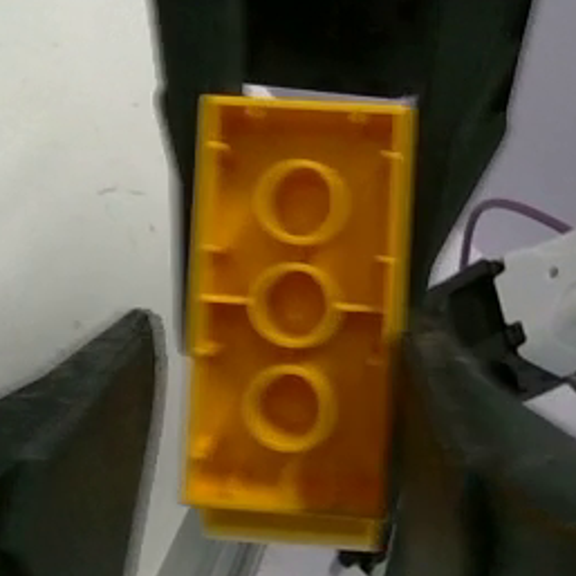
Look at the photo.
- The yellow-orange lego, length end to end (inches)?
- 2.8 inches
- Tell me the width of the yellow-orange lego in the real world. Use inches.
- 1.3 inches
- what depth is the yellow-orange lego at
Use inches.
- 5.5 inches
